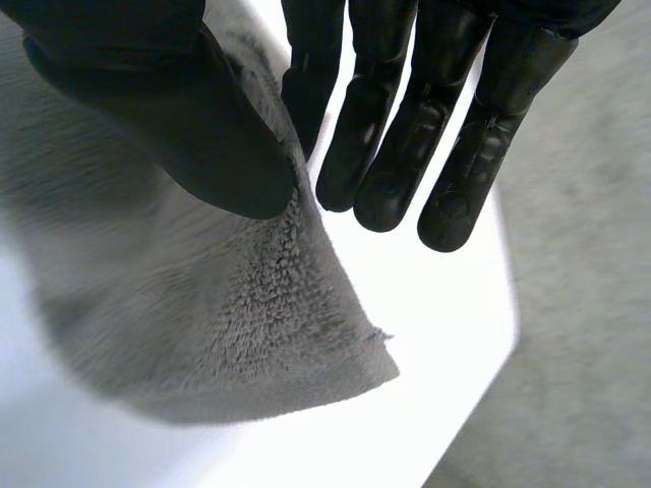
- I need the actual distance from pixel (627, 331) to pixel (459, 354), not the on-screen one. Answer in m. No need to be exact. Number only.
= 0.28
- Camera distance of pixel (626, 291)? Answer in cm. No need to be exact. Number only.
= 57
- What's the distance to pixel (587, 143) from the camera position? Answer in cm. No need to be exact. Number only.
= 55
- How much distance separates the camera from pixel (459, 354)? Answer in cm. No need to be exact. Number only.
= 51
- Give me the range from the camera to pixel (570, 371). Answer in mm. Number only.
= 655
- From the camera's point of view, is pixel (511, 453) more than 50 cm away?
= Yes.
